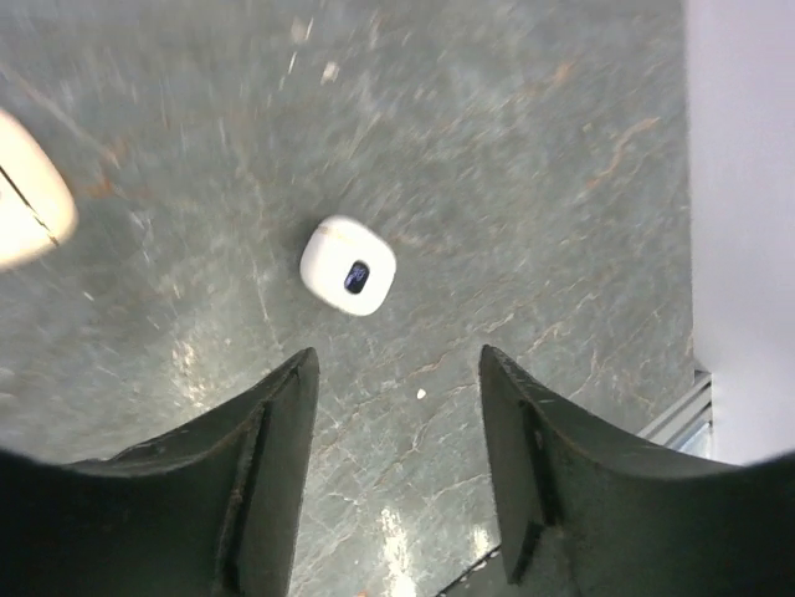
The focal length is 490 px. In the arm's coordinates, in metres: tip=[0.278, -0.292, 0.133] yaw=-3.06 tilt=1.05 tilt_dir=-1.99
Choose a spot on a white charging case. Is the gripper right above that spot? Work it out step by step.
White charging case: pixel (349, 265)
Spot straight below the gripper: (246, 335)
Offset right in the image ~ 0.046 m
Offset up in the image ~ 0.034 m
Image right, in the arm's axes = (cos(yaw), sin(yaw)) = (cos(-3.06), sin(-3.06)) = (-0.997, -0.082)
Image up, in the arm's axes = (-sin(yaw), cos(yaw)) = (0.082, -0.997)
Move = offset right * image right + offset up * image up = 0.046 * (-0.997, -0.082) + 0.034 * (0.082, -0.997) = (-0.043, -0.038) m
New position = tip + move = (0.278, -0.292) + (-0.043, -0.038) = (0.235, -0.330) m
Distance to move = sqrt((-0.043)**2 + (-0.038)**2) = 0.057 m
Lined up (within 0.02 m)? 0.057 >= 0.02, so no
